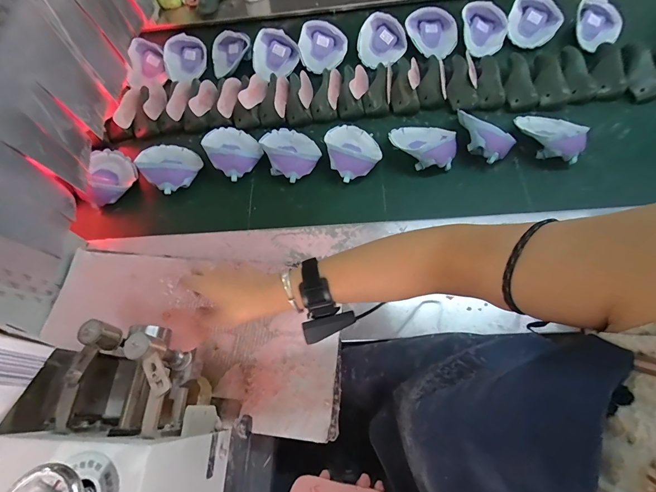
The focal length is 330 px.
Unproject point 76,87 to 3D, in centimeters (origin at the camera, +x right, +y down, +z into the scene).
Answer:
(-57.6, -36.3, 76.4)

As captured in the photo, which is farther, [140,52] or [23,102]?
[140,52]

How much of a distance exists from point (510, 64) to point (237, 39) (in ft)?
2.573

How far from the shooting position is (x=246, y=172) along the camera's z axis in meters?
0.818

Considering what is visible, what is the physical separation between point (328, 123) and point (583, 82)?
71.8 centimetres

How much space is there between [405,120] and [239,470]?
0.853 m

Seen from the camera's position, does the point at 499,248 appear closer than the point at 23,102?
Yes

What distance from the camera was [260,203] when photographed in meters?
0.785

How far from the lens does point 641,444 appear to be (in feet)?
0.590

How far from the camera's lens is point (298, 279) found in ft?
1.378

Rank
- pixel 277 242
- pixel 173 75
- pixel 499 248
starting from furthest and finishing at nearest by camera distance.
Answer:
pixel 173 75, pixel 277 242, pixel 499 248

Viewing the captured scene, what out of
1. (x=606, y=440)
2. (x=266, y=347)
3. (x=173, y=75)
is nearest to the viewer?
(x=606, y=440)

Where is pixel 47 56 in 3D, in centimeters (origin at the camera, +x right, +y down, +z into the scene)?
(-58.1, -39.2, 69.1)

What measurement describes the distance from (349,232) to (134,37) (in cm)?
91.6

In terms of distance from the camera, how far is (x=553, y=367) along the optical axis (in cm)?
25.6

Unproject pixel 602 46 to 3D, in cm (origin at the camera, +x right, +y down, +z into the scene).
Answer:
(77.7, -56.6, 94.5)

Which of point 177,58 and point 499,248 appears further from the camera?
point 177,58

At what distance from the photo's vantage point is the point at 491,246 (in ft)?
1.114

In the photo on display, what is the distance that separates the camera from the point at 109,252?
713mm

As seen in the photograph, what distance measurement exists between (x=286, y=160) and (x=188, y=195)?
26.1 centimetres

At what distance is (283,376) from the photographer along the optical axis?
0.576 m

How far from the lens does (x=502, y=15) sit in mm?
976

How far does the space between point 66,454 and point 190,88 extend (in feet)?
2.969
